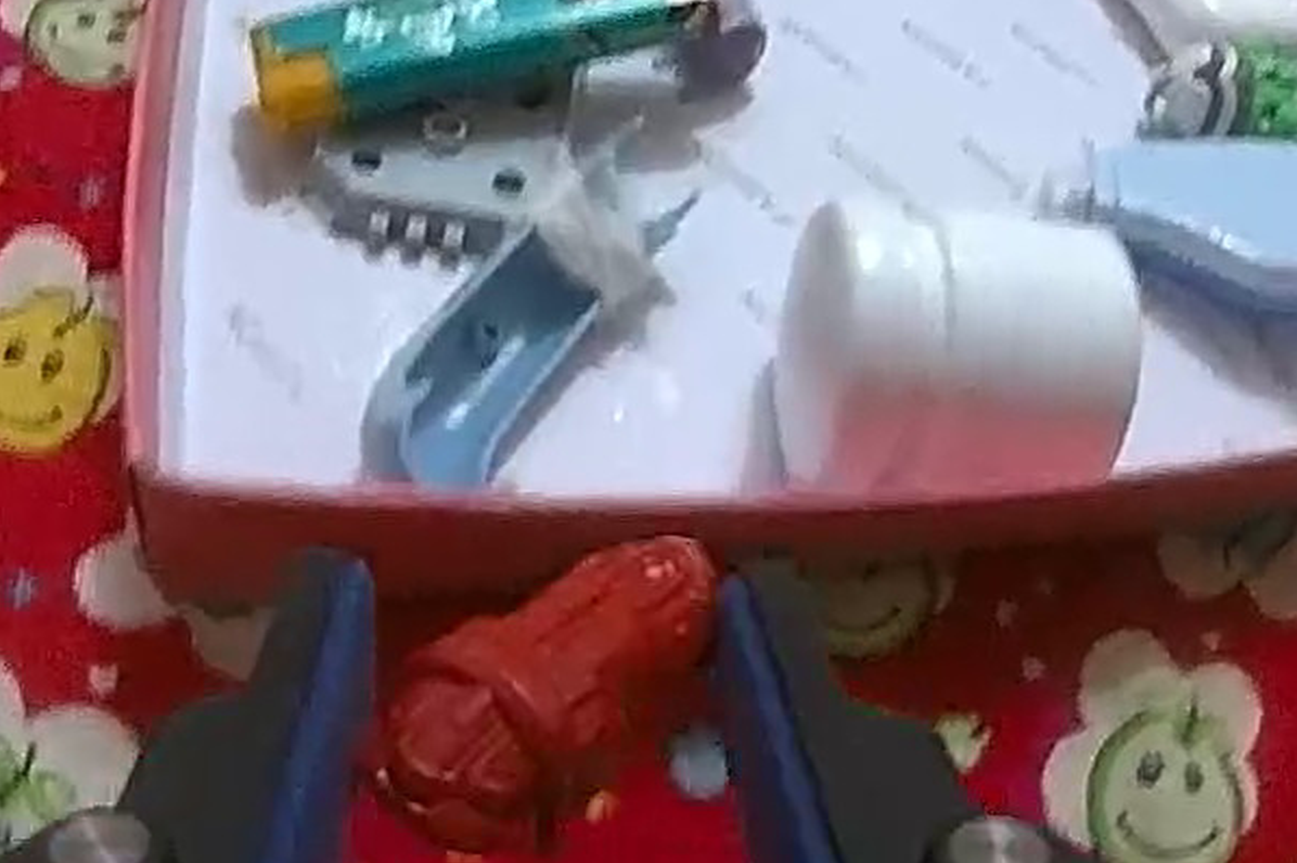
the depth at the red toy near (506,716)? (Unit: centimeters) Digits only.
11.1
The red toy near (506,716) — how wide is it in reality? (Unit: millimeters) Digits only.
17
